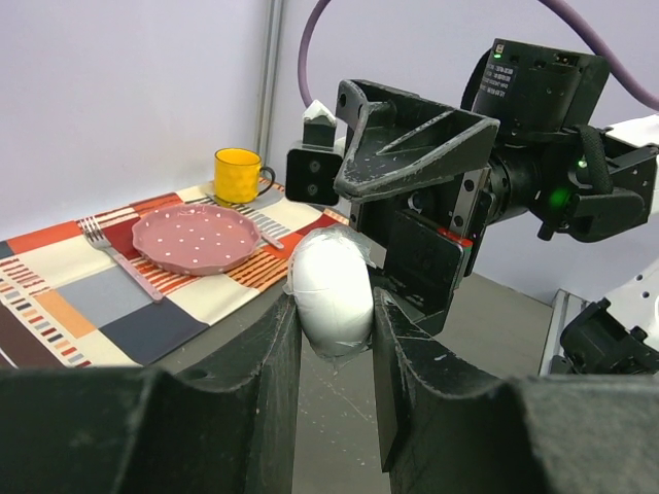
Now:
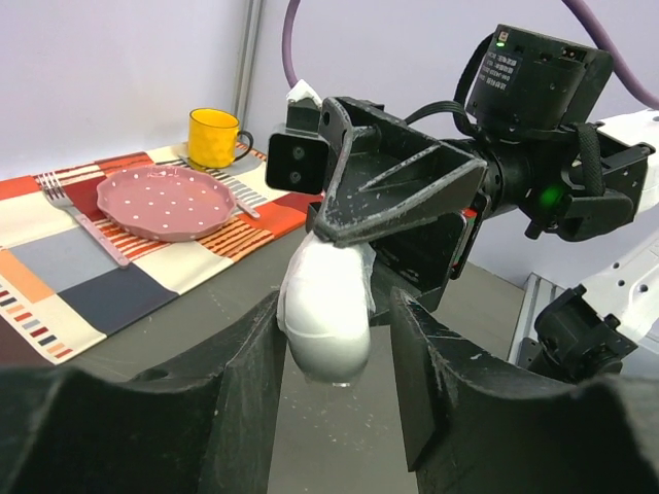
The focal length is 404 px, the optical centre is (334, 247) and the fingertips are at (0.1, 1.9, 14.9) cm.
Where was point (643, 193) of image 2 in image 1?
[654, 193]
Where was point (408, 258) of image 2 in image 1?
[413, 284]
